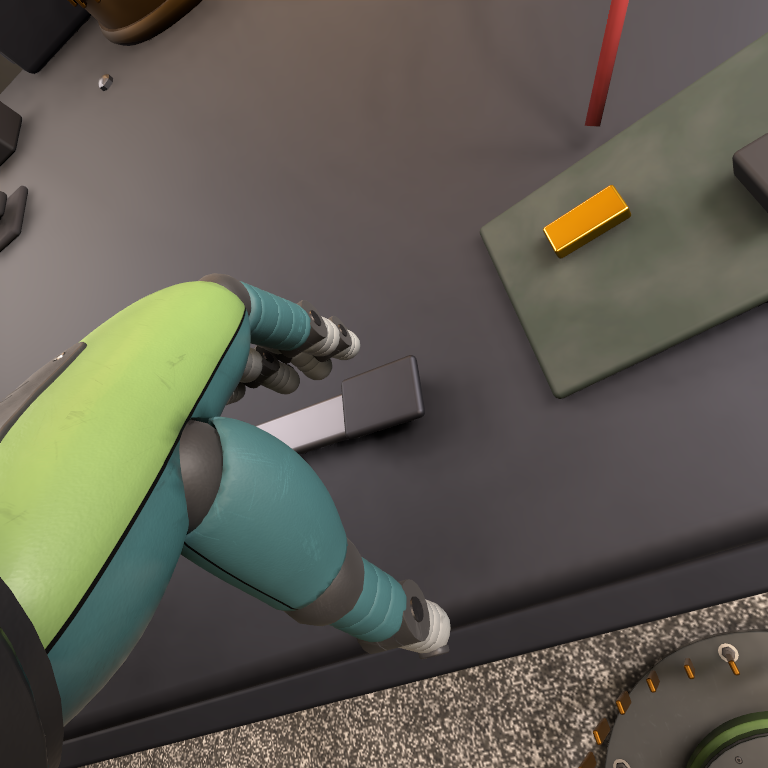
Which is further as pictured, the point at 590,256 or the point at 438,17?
the point at 438,17

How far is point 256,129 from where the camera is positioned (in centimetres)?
56.4

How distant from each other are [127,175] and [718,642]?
3.663 ft

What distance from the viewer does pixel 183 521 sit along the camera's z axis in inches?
3.42

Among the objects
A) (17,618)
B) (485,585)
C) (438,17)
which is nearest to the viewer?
(17,618)

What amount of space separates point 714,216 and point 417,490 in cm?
22.3

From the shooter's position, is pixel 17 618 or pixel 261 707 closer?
pixel 17 618

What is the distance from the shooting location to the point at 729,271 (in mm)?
251

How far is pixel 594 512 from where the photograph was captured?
0.262 m

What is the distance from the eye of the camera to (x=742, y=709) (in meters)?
0.738

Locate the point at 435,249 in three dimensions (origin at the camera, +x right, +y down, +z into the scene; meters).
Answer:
(0.038, -0.100, 0.375)

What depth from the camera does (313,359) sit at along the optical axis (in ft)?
0.725

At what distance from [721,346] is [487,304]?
0.442 ft

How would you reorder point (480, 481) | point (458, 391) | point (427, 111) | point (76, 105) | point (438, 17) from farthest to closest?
point (76, 105), point (438, 17), point (427, 111), point (458, 391), point (480, 481)

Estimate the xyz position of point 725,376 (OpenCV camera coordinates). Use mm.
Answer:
(172, -4, 253)

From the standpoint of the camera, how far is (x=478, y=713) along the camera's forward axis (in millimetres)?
953

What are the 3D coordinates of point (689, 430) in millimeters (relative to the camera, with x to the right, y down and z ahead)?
(154, 23, 253)

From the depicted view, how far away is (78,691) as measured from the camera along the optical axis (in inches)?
2.73

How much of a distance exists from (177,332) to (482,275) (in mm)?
273

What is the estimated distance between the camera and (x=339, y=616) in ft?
0.391

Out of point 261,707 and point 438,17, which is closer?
point 261,707

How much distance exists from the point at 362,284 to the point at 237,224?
19.9cm
